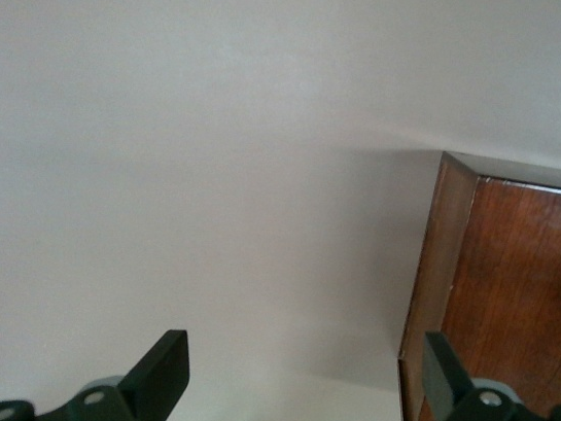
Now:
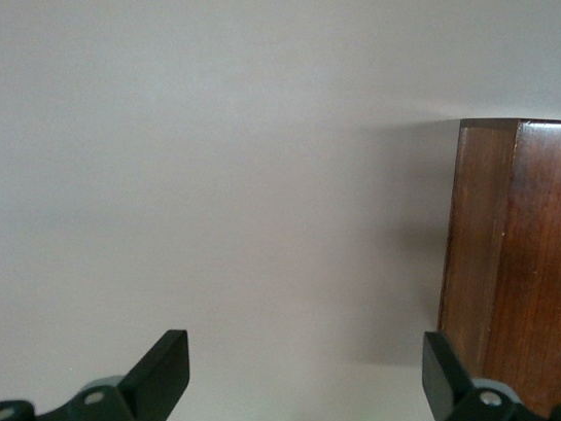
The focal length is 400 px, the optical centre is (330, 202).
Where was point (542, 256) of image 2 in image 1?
[490, 314]
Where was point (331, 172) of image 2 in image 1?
[308, 189]
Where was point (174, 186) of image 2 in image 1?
[154, 185]
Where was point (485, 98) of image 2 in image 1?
[471, 131]
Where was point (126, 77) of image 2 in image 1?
[114, 73]
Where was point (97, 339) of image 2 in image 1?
[72, 321]
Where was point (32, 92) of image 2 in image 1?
[24, 78]
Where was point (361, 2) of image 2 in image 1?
[353, 20]
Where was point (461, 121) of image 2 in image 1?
[443, 154]
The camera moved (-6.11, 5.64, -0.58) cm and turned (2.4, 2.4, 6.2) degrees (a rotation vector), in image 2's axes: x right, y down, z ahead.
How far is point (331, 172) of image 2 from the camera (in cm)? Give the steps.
In image 1: (308, 189)
Lens distortion: small
With the camera's turn undone = (308, 189) rotated by (-2.4, -2.4, -6.2) degrees = (291, 209)
Shift in x = 291 - 331 = -40 px
Pixels from centre = 291 - 330 = -39 px
Depth = (focal length * move right - pixels from centre * move ahead) / shift = (400 * (-6.11) - (-39) * (-0.58)) / (-40) = (-2444 - 22.62) / (-40) = -2466.62 / (-40) = 61.7 cm
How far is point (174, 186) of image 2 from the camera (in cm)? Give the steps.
In image 1: (154, 185)
Lens distortion: small
With the camera's turn undone = (154, 185) rotated by (-2.4, -2.4, -6.2) degrees = (134, 222)
Shift in x = 134 - 174 = -40 px
Pixels from centre = 134 - 330 = -196 px
Depth = (focal length * move right - pixels from centre * move ahead) / shift = (400 * (-6.11) - (-196) * (-0.58)) / (-40) = (-2444 - 113.68) / (-40) = -2557.68 / (-40) = 63.9 cm
